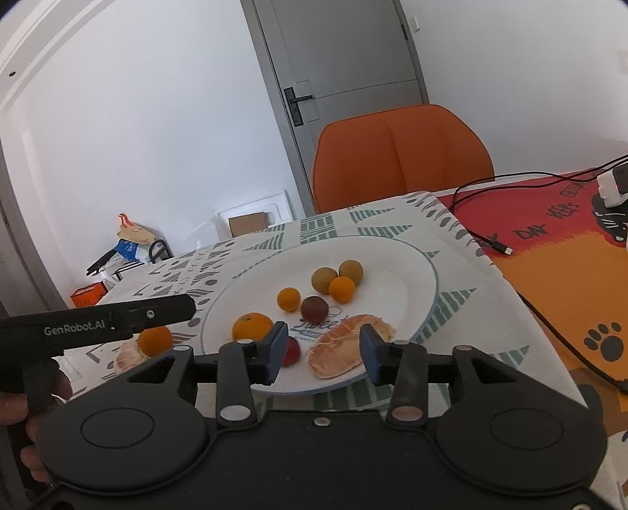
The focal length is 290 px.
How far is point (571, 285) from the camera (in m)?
0.20
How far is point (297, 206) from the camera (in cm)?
172.8
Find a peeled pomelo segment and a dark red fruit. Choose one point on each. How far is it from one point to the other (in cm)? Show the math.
Peeled pomelo segment: pixel (345, 345), depth ≈ 20.3 cm
Dark red fruit: pixel (314, 310), depth ≈ 25.0 cm
Gap in the image plane ≈ 2.9 cm
Depth gap = 25.0 - 20.3 = 4.7 cm
Distance = √(gap in the image plane² + depth gap²) = √(2.9² + 4.7²) = 5.5 cm
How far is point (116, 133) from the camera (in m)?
1.45
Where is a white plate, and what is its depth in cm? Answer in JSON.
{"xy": [408, 271], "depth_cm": 24.9}
